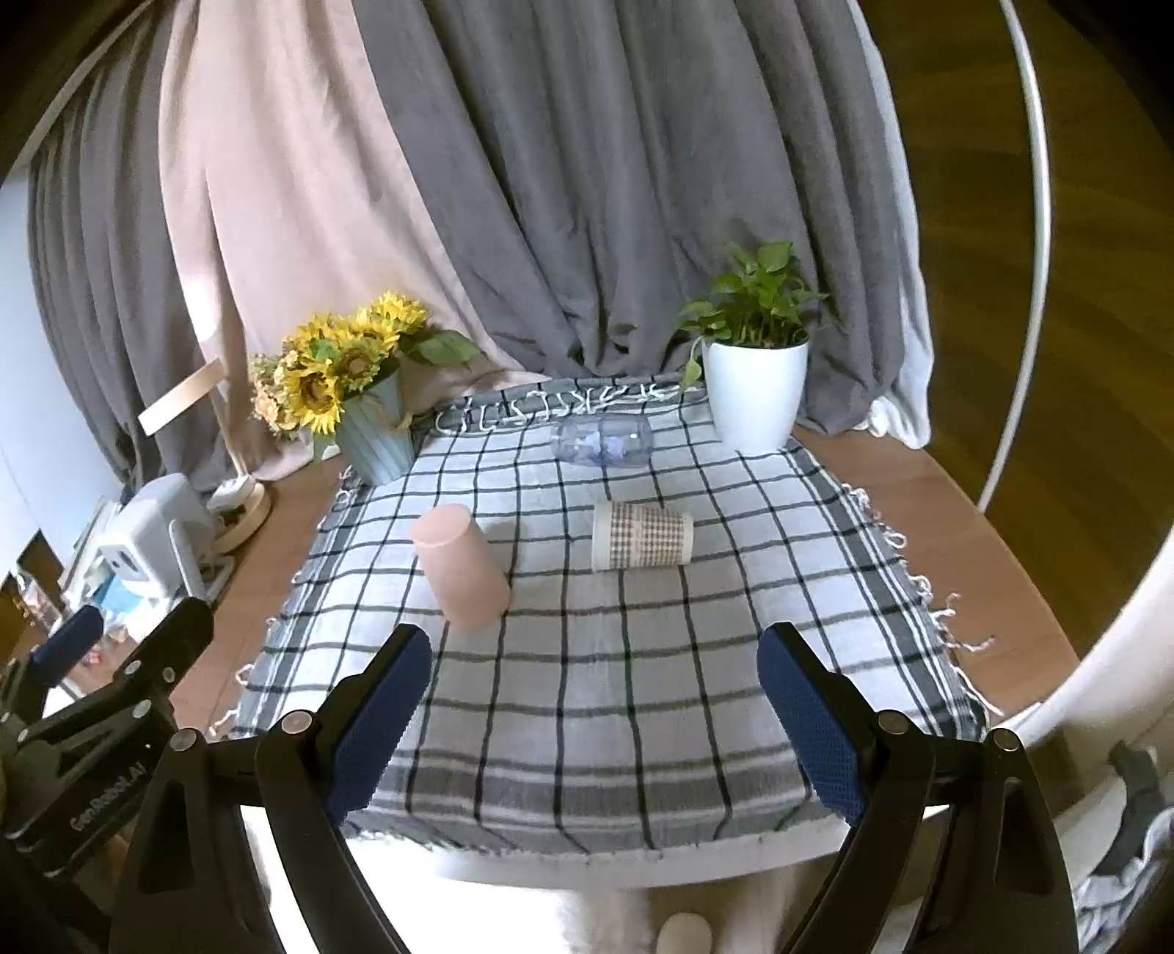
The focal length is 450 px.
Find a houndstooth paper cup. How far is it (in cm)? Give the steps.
Pixel: (629, 534)
Edges: (593, 536), (693, 536)
Size in the image = 693 - 593 = 100 px
Actual size ~ 9.3 cm
Distance from the camera = focal length * actual size / size in the image = 450 * 9.3 / 100 = 41.9 cm
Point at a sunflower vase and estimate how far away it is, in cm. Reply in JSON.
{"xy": [373, 435], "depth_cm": 58.9}
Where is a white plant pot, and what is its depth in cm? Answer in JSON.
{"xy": [756, 385], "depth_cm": 50.4}
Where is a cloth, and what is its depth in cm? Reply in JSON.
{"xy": [609, 717], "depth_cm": 32.3}
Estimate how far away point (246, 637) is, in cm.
42.7
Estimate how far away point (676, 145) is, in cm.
46.8
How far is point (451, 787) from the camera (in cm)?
28.4
